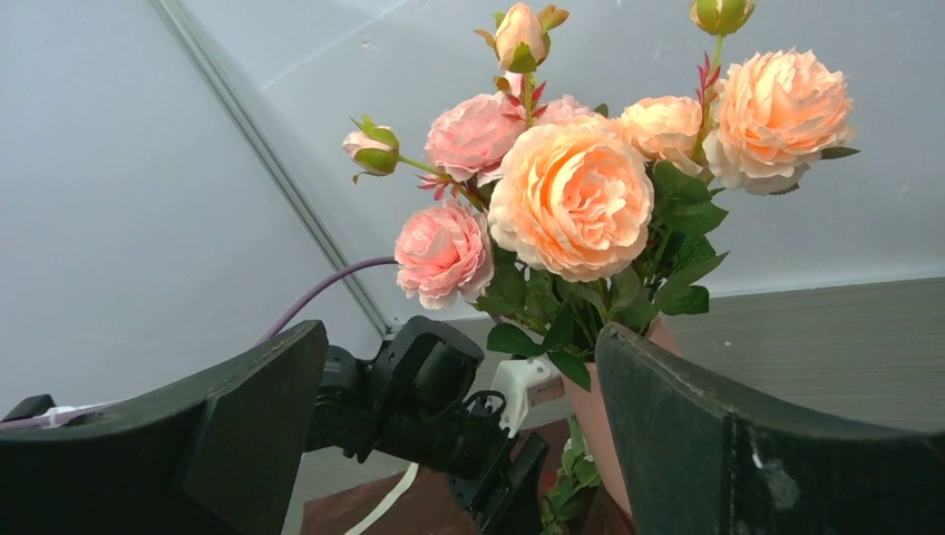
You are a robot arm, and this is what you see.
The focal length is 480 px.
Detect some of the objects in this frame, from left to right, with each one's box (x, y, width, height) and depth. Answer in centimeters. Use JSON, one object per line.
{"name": "peach artificial flower", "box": [342, 126, 56, 50], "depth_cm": 25.9}
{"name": "peach artificial flower", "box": [394, 198, 100, 112], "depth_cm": 28.6}
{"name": "peach artificial flower", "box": [425, 93, 100, 89], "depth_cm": 27.0}
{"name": "peach artificial flower", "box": [488, 118, 166, 164], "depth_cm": 21.3}
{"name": "peach artificial flower", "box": [494, 2, 53, 68], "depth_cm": 22.1}
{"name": "peach artificial flower", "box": [503, 71, 22, 26], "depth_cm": 26.4}
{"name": "peach artificial flower", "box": [534, 95, 64, 31], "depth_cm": 26.7}
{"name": "pink flower vase", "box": [564, 318, 117, 201], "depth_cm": 37.7}
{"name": "peach artificial flower", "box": [618, 96, 85, 80], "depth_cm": 27.5}
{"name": "peach artificial flower", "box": [703, 50, 152, 145], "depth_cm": 23.4}

